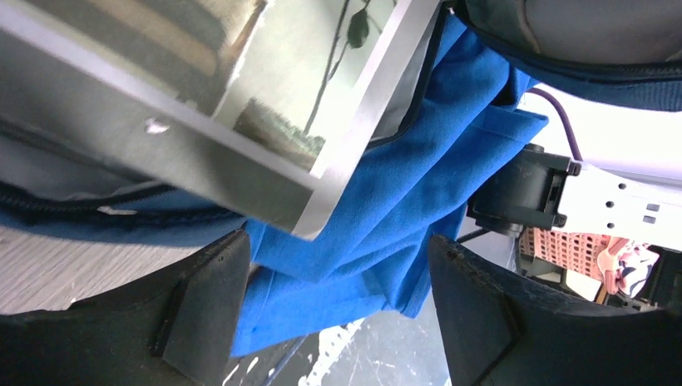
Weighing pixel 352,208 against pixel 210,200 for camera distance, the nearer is pixel 210,200.
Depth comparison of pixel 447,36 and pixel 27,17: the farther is pixel 447,36.
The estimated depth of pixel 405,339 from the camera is 0.497 metres.
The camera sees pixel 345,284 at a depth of 0.362 metres.
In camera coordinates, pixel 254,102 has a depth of 0.120 metres.
